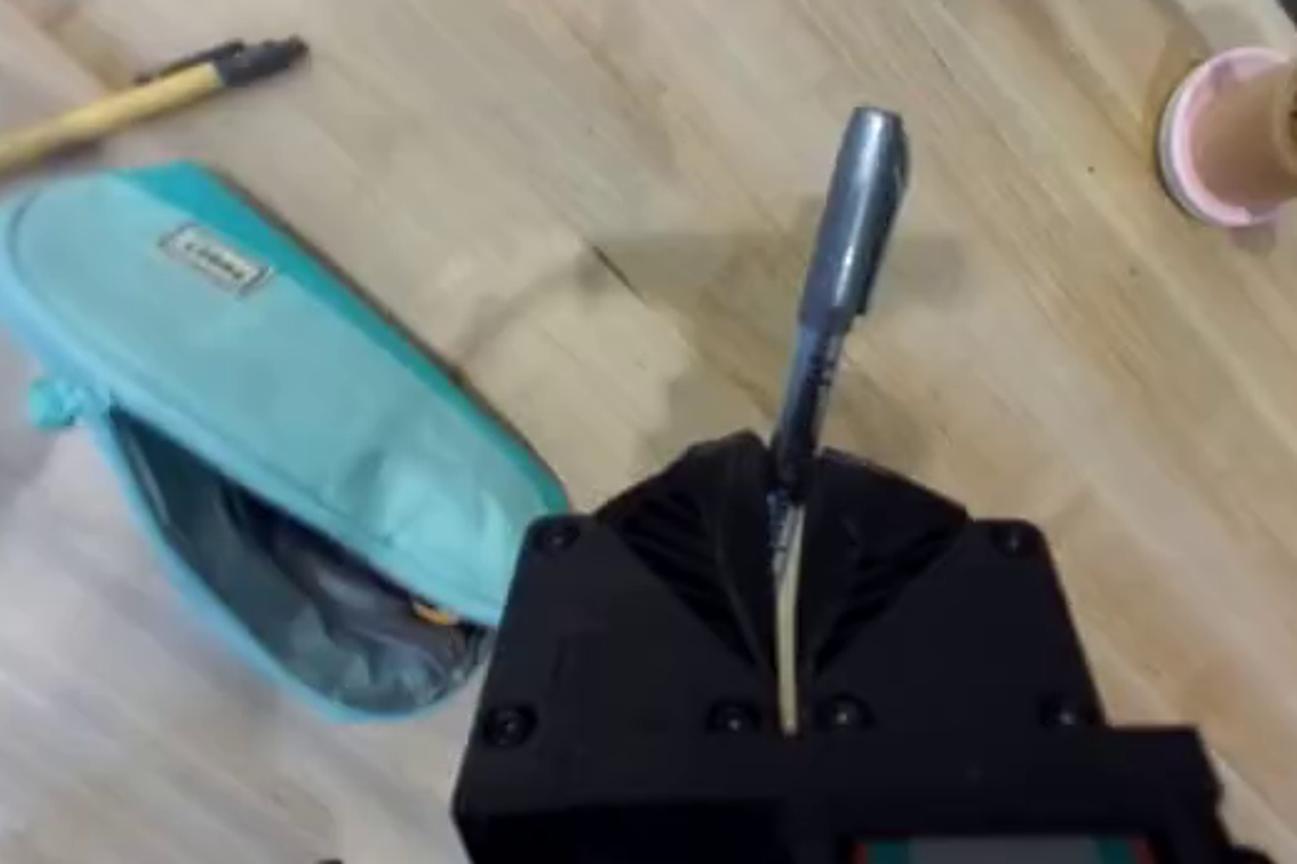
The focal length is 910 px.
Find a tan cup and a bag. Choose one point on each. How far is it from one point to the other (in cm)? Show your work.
Tan cup: at (1255, 168), depth ~ 38.7 cm
Bag: at (337, 494), depth ~ 31.0 cm
Offset in the image plane ~ 37.7 cm
Depth offset = 38.7 - 31.0 = 7.7 cm
Total distance = sqrt(offset in the image plane**2 + depth offset**2) = sqrt(37.7**2 + 7.7**2) = 38.5 cm
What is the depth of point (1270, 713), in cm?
49.7
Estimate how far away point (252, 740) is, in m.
0.400
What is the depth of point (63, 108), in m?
0.351
